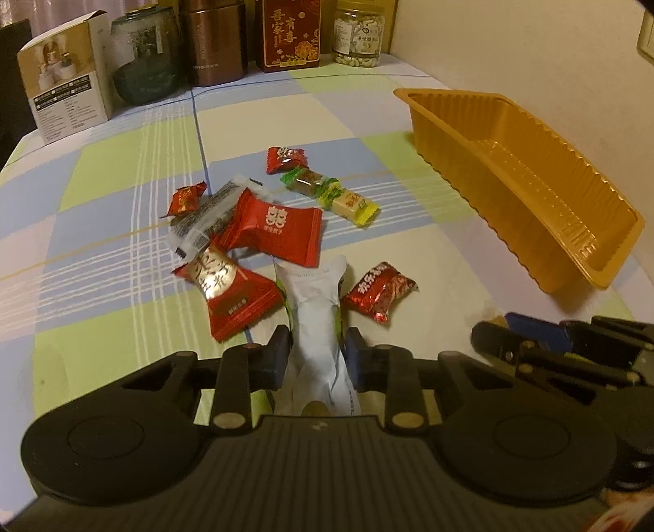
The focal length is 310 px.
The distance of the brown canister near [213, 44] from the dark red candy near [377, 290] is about 45.3 centimetres.
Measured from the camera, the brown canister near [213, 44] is 37.6 centimetres away.
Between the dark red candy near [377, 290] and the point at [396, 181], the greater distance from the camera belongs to the point at [396, 181].
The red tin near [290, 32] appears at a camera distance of 41.2 centimetres.
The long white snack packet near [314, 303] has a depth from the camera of 15.8 centimetres.
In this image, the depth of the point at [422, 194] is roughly 27.1 centimetres.
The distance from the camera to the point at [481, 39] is 36.8 centimetres.
